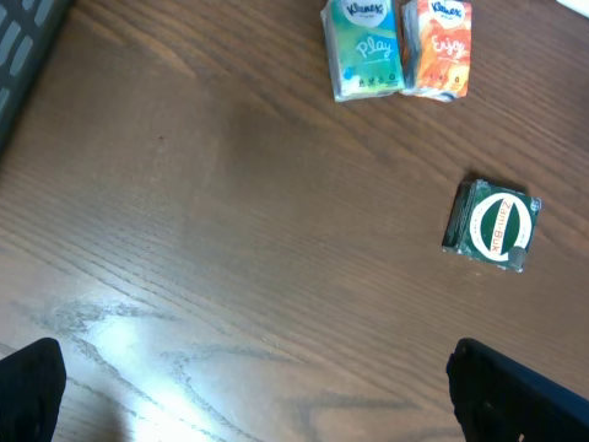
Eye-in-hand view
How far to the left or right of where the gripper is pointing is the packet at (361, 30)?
Right 0.081 m
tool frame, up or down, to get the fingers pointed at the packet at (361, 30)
Up
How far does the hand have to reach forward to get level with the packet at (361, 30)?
0.262 m
